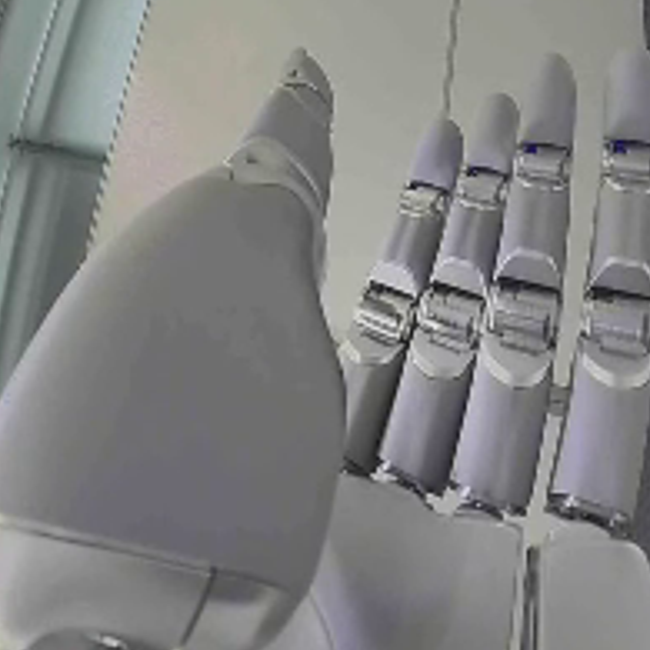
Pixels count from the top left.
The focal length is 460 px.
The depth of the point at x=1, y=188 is 167.5 cm.
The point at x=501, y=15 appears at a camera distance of 98.9 cm.
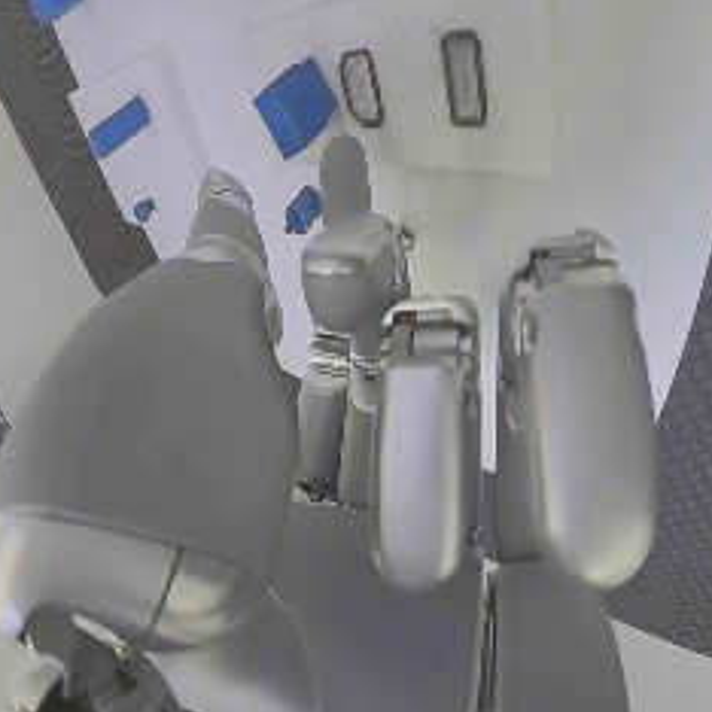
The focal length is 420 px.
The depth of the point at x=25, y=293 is 122.4 cm.
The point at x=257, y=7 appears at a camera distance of 13.3 cm.
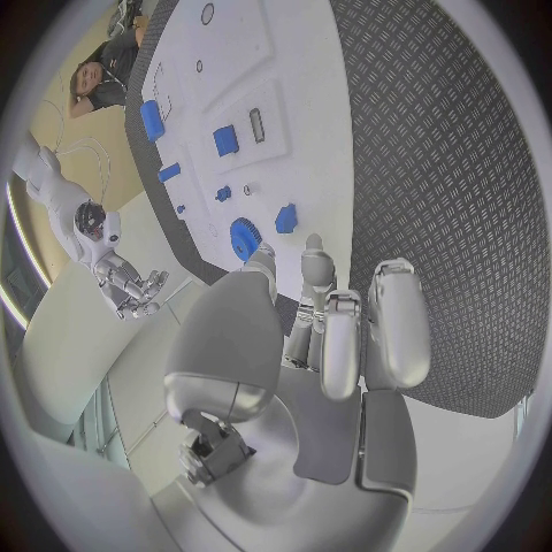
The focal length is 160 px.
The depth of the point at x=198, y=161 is 19.4 cm.
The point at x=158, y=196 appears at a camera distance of 39.9 cm.
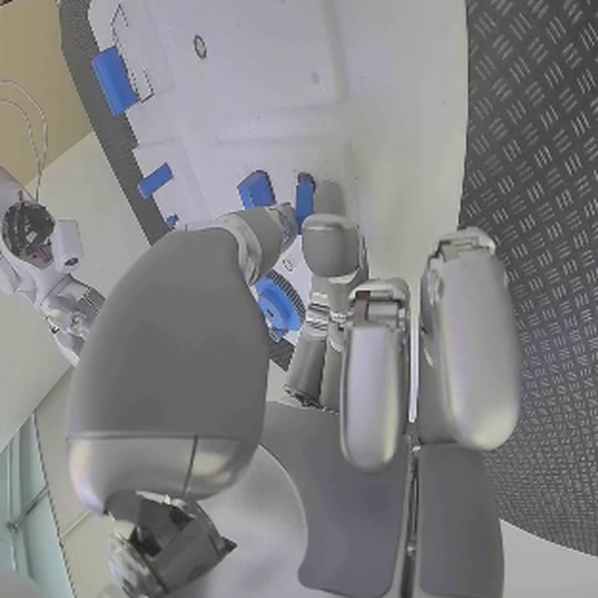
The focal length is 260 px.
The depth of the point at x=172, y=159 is 22.4 cm.
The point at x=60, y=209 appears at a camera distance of 101.6 cm.
